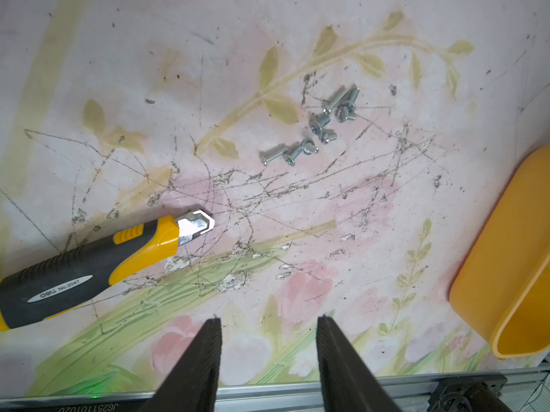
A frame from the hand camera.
the spot at x=522, y=87 depth (centimetres): 23.6
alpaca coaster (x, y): no alpaca coaster visible
the loose screws located at x=314, y=124 minus the spot at x=127, y=110 depth (centimetres): 4.1
